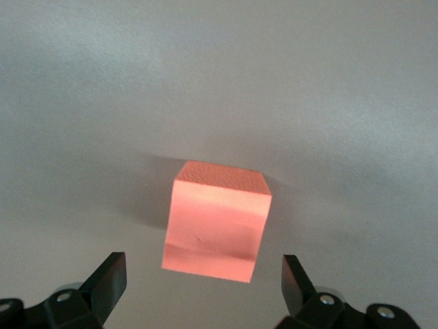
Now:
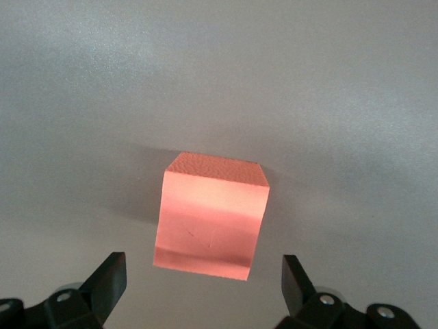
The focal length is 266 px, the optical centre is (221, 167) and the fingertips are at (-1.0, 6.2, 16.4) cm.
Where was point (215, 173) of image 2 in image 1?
[220, 182]
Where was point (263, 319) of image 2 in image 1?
[264, 319]
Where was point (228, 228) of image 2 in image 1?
[233, 234]
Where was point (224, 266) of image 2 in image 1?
[229, 269]
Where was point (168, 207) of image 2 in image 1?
[176, 213]
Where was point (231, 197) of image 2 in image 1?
[236, 205]
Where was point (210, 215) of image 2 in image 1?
[216, 221]
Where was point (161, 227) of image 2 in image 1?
[170, 232]
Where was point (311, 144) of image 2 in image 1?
[309, 154]
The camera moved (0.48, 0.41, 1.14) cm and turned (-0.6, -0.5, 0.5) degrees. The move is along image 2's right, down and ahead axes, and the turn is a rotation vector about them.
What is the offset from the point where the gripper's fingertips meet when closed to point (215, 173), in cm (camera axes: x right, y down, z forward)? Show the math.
In image 1: (220, 182)
Lens distortion: small
Corrected for the turn = (220, 182) rotated by (0.6, 0.5, -0.5) degrees = (222, 179)
Disparity in x = 222 − 215 = 7 px, too small to triangulate
Depth by eye ≈ 15.9 cm
Right of the camera = (x − centre x) × depth ÷ focal length = (215 − 221) × 15.9 ÷ 266 = -0.4 cm
Down from the camera = (y − centre y) × depth ÷ focal length = (173 − 167) × 15.9 ÷ 266 = 0.4 cm
Offset = (right, down, depth) − fingertips = (-0.4, 0.4, 15.9) − (-1.0, 6.2, 16.4) = (0.6, -5.8, -0.5) cm
Would the fingertips close on that exact spot? no
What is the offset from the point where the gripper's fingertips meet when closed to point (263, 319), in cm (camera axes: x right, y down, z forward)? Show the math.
In image 1: (264, 319)
Lens distortion: small
Corrected for the turn = (264, 319) rotated by (0.6, 0.5, -0.5) degrees = (267, 315)
Disparity in x = 267 − 263 = 4 px, too small to triangulate
Depth by eye ≈ 23.8 cm
Right of the camera ≈ 3.9 cm
Down from the camera ≈ 13.7 cm
Offset = (right, down, depth) − fingertips = (3.9, 13.7, 23.8) − (-1.0, 6.2, 16.4) = (4.9, 7.5, 7.4) cm
Would the fingertips close on that exact spot? no
